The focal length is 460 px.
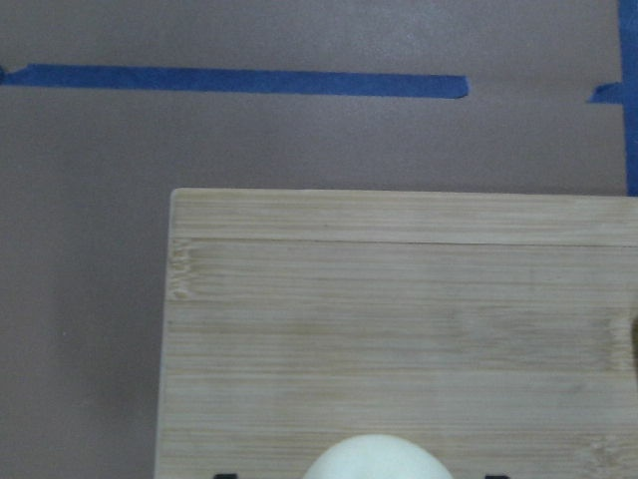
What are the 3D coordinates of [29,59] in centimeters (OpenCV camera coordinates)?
(-12.2, -7.5, 19.2)

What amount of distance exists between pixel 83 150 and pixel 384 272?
0.431ft

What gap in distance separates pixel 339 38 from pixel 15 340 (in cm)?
18.0

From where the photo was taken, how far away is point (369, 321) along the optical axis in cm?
16.8

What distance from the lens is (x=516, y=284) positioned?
17.1 cm

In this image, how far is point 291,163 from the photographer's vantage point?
19.0 cm

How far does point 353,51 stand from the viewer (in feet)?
0.64

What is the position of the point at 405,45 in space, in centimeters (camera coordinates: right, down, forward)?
(3.6, -8.2, 19.7)

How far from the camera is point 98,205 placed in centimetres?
18.6

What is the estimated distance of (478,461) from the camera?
6.45 inches

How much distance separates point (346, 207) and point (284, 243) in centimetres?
2.7

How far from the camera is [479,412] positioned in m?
0.17

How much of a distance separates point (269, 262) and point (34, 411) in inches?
4.27

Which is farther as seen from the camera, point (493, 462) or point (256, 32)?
point (256, 32)

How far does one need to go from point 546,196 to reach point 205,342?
13.9 centimetres

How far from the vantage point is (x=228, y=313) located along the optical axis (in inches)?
6.59

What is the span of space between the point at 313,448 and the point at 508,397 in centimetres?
7.3

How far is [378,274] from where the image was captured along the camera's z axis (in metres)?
0.17

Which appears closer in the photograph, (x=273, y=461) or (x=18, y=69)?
(x=273, y=461)

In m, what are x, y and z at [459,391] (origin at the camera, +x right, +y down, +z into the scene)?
(0.050, 0.055, 0.166)
